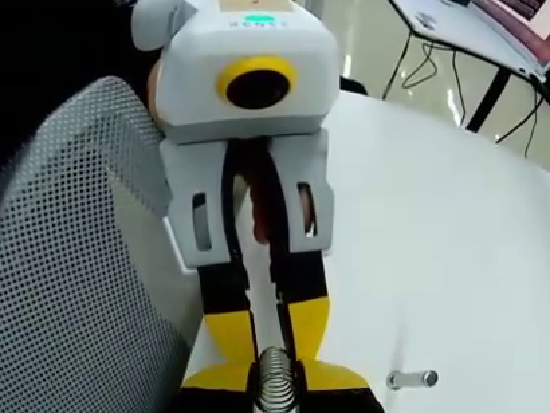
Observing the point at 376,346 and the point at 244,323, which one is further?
the point at 376,346

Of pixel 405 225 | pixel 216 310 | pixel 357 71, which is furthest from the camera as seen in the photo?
pixel 357 71

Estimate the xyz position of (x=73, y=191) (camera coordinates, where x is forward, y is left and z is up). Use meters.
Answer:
(0.139, 0.121, 0.013)

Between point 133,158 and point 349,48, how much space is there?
243.6 centimetres

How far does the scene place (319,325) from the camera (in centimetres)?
13.6

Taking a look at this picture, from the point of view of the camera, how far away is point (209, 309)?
0.429 ft

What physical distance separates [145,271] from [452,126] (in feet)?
1.57

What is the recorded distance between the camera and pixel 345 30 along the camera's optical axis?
2.29 metres

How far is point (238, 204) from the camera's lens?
11.09 inches

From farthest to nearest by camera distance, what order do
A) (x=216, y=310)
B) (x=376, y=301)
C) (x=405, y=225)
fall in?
(x=405, y=225) > (x=376, y=301) > (x=216, y=310)

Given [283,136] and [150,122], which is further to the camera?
[150,122]

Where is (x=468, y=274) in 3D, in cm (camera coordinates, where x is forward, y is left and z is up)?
(24.6, -20.9, -6.6)

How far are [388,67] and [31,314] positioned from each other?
7.862ft

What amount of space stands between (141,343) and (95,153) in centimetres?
14.7

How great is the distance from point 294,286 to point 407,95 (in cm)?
196.0

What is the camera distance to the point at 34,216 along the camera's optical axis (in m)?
0.12

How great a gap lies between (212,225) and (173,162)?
0.117 feet

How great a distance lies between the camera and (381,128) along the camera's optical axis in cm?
36.7

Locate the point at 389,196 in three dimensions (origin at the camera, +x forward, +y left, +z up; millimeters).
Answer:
(298, -127, 13)

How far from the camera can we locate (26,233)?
11.3 cm

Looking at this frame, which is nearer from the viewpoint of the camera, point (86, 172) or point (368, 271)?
point (86, 172)

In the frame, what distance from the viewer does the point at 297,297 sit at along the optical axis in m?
0.14

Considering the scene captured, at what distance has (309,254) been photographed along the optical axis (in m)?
0.14
